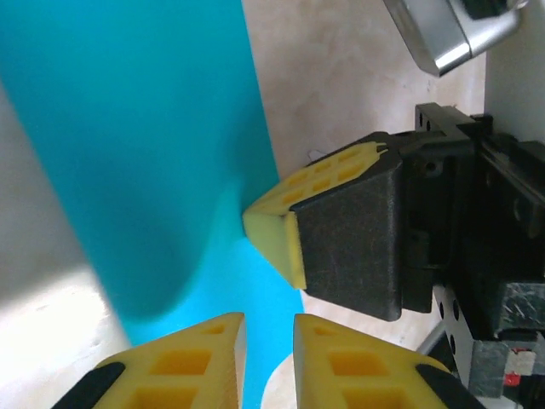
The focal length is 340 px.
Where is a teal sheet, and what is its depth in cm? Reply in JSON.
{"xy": [133, 94], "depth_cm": 10.9}
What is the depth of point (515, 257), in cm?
8.7
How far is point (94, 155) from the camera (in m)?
0.105
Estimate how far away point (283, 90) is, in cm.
14.9
